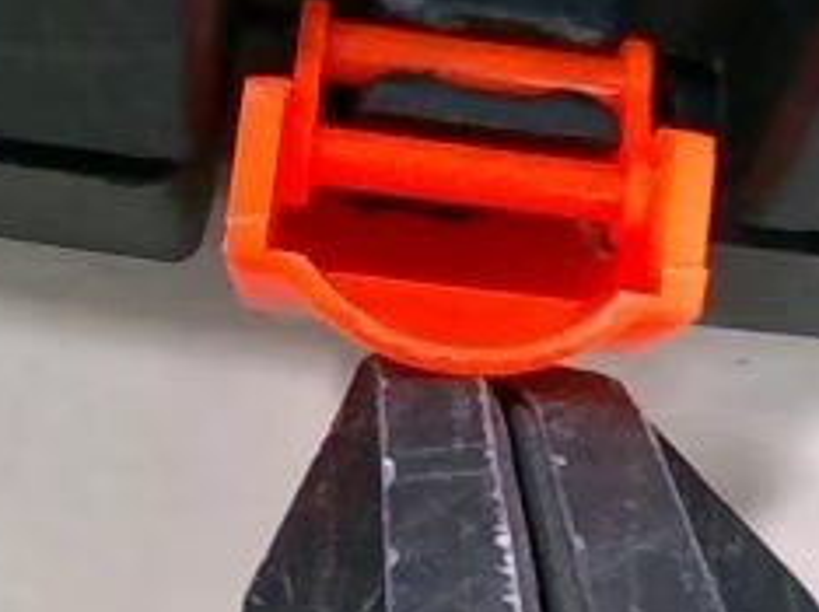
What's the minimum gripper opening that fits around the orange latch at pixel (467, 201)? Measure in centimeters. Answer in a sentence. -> To grasp the orange latch at pixel (467, 201), the gripper must open about 2.6 cm.
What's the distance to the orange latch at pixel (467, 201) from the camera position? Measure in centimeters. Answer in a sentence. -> The orange latch at pixel (467, 201) appears at a camera distance of 7.9 cm.
